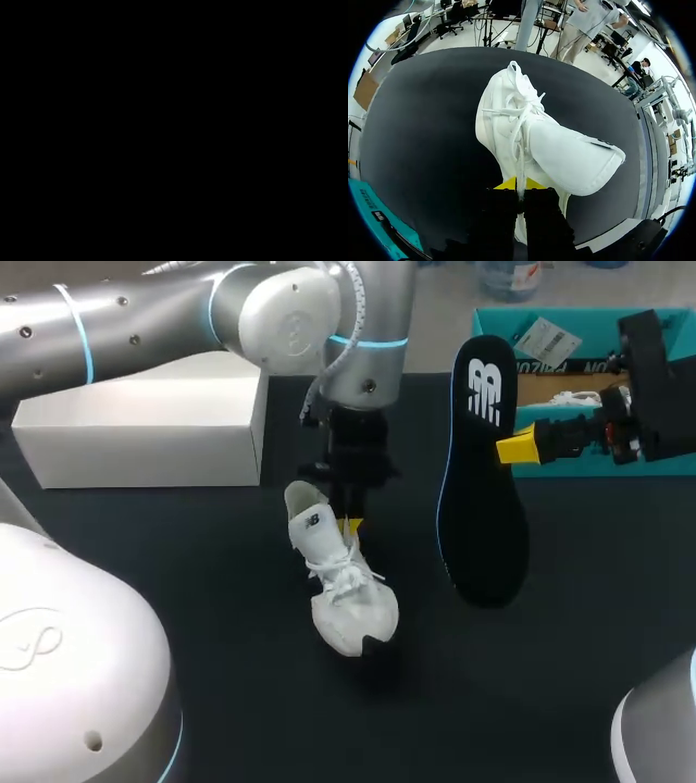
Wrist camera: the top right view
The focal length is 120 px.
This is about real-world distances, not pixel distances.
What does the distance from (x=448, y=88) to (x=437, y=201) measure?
0.305 metres

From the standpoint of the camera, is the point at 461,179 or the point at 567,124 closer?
the point at 461,179

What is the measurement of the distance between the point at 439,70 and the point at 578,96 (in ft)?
1.642

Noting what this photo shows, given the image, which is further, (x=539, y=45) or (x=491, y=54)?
(x=539, y=45)

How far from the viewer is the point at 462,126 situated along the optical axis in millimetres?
242

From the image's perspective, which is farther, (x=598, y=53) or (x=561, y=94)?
(x=598, y=53)

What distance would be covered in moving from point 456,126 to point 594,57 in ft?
12.151

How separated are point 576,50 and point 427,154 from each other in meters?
1.657

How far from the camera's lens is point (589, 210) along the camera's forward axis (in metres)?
0.225

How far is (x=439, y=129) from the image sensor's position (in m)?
0.230

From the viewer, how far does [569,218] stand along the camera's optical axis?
212 millimetres

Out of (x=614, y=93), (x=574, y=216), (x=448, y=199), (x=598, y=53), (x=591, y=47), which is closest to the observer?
(x=448, y=199)

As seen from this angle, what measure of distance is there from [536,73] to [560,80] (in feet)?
0.294

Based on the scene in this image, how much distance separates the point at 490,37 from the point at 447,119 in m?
1.286

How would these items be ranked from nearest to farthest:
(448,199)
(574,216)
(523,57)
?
(448,199) < (574,216) < (523,57)

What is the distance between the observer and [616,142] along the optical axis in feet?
1.045

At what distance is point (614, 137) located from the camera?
0.325 meters

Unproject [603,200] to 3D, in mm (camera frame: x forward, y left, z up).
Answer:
(239, -253, -206)

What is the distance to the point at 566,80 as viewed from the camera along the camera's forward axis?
14.13 inches

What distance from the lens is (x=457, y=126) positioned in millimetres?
240

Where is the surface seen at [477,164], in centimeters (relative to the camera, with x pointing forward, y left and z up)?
(22.3, 9.1, -6.5)

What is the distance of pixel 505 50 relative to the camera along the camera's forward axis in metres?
0.362

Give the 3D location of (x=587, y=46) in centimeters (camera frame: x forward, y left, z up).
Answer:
(228.5, -202.3, 264.0)
